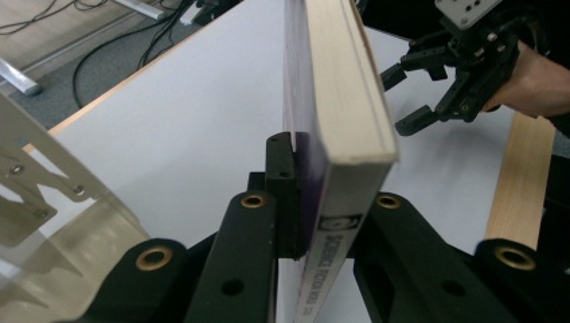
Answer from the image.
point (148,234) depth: 0.30 metres
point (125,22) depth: 1.71 metres
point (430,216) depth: 0.32 metres
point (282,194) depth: 0.08 metres
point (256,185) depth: 0.10 metres
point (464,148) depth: 0.38 metres
